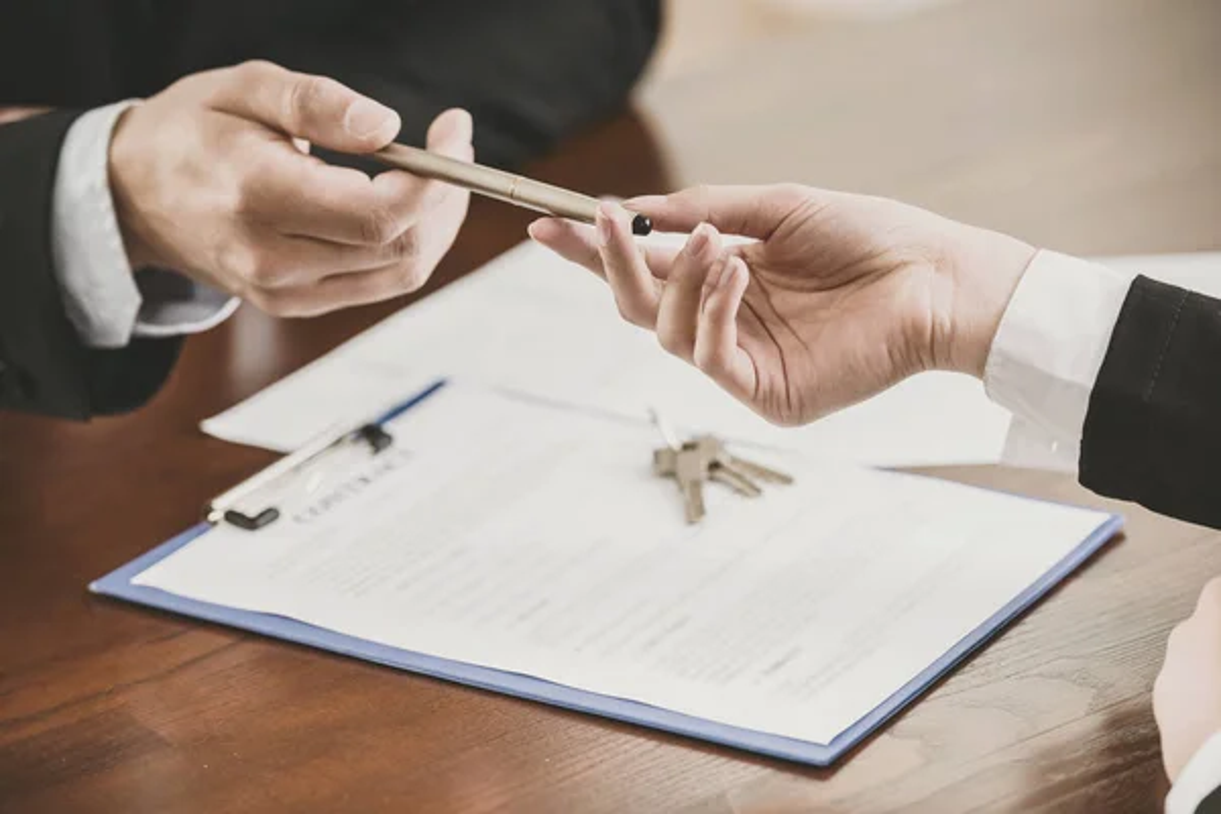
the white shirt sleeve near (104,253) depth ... 1.19 m
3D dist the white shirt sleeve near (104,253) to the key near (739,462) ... 0.29 m
